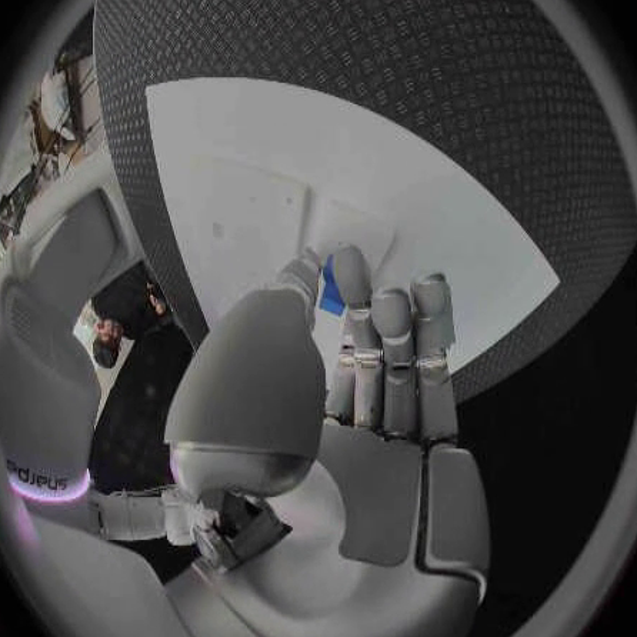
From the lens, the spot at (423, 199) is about 4.1 in away.
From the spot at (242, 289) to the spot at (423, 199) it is 7.6 in.
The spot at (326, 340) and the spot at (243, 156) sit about 6.9 in from each other.
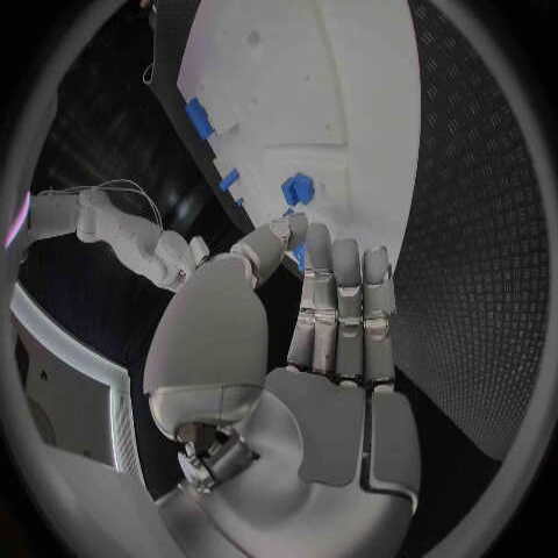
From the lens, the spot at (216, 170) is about 14.5 in away.
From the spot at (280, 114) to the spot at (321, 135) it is 1.7 in.
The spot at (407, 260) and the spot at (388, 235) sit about 1.1 in from each other.
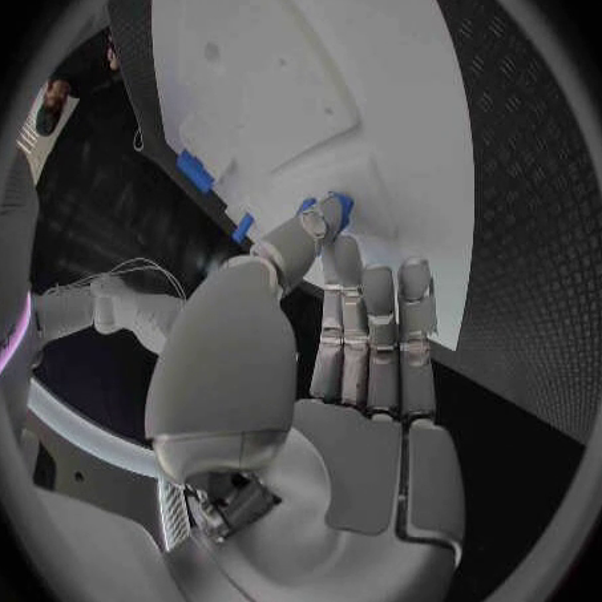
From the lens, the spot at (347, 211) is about 4.3 in away.
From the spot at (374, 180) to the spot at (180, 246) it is 26.3 in.
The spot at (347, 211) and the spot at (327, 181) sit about 1.0 in from each other.
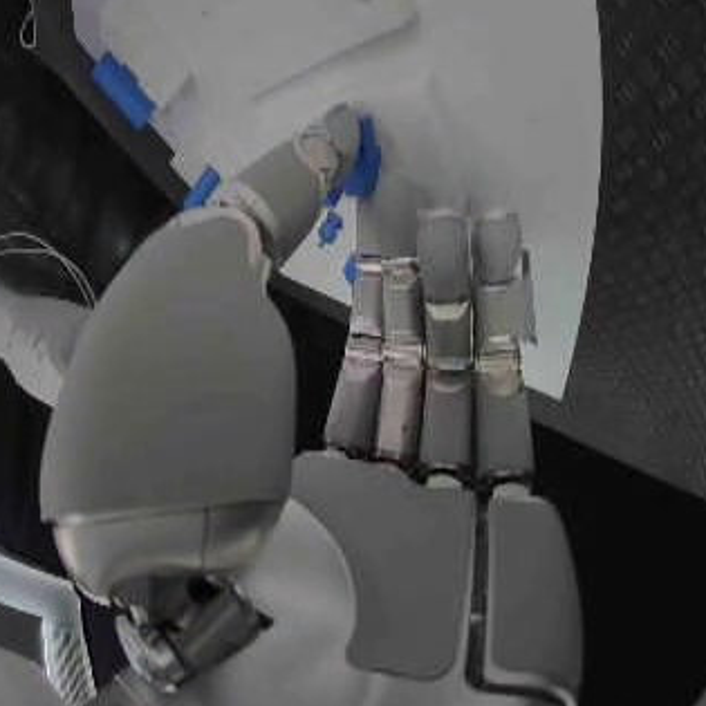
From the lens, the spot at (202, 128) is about 7.3 in away.
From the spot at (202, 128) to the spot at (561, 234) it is 9.4 in.
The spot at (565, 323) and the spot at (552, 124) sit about 3.9 in from each other.
